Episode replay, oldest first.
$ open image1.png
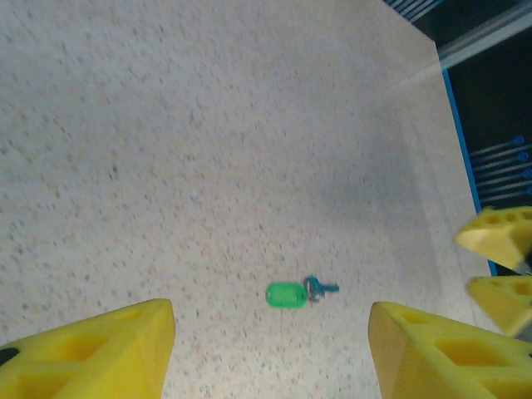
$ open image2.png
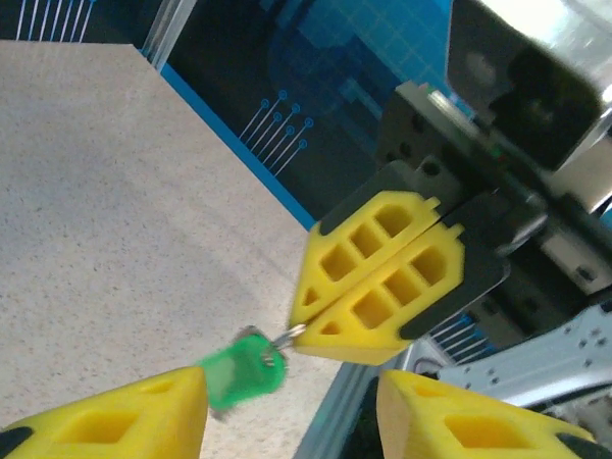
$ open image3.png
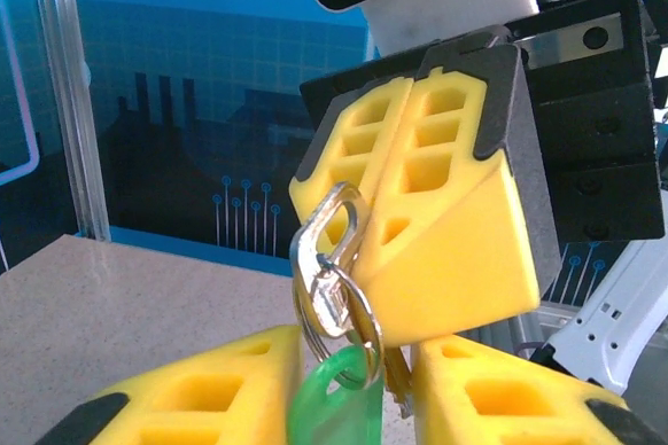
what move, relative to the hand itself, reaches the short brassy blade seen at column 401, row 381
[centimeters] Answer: right: 1.0, down: 0.2 and back: 0.5
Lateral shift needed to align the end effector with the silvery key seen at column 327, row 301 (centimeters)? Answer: left: 0.4
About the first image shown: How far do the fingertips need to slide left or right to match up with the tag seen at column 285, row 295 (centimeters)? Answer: right: 1.4
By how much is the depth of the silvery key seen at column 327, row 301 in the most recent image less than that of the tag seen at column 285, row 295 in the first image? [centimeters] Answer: 23.4
